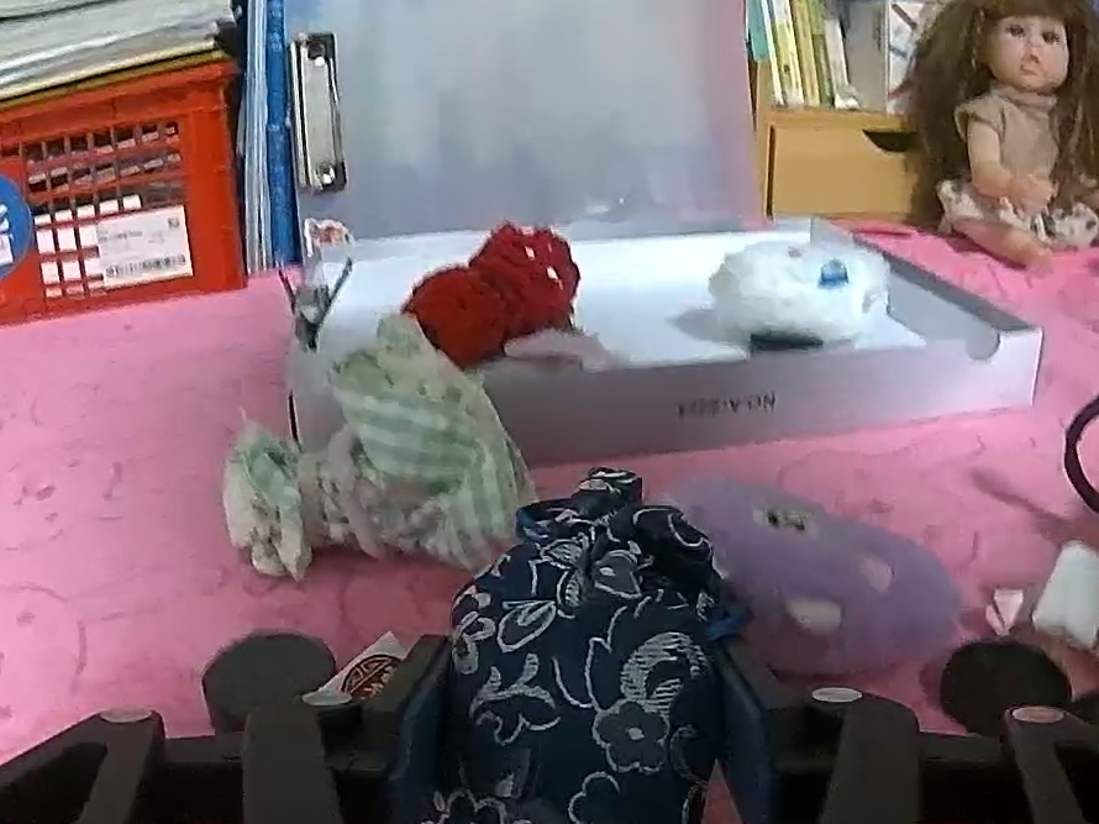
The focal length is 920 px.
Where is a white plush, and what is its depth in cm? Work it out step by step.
Pixel: (820, 293)
Opposite edges: (710, 290), (888, 295)
Apparent size = sqrt((888 - 710)^2 + (295 - 290)^2) = 178 px
Actual size: about 8.2 cm
Distance = focal length * actual size / apparent size = 920 * 8.2 / 178 = 42.4 cm
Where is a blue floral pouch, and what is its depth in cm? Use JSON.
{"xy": [579, 728], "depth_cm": 12.5}
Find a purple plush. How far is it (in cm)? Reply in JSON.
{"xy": [840, 594], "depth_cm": 19.1}
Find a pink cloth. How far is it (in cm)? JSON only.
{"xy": [10, 555], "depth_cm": 25.9}
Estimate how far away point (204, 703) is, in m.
0.196
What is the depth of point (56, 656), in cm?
21.6
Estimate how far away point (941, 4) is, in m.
0.648
